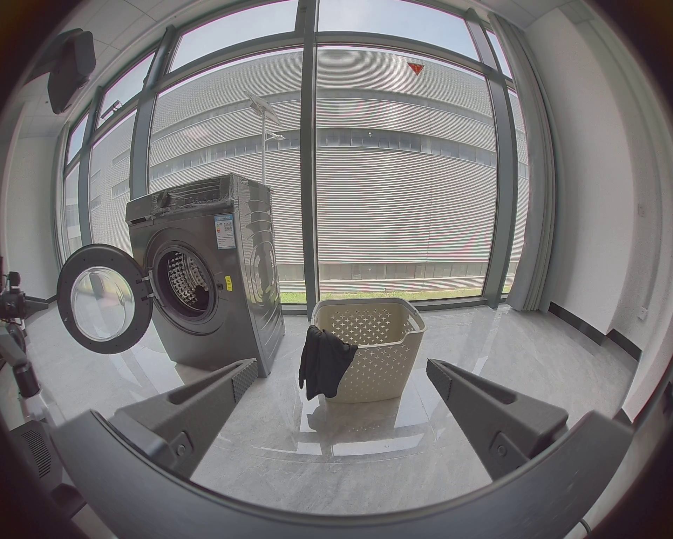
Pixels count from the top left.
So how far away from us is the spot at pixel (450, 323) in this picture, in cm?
About 110.7 centimetres.
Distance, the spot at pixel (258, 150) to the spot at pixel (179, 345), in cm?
About 121.1 centimetres.
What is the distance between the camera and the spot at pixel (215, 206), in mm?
About 489 millimetres.
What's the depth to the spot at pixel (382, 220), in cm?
About 113.4 centimetres.
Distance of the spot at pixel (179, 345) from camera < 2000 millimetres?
Yep.
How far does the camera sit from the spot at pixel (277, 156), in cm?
About 100.9 centimetres.
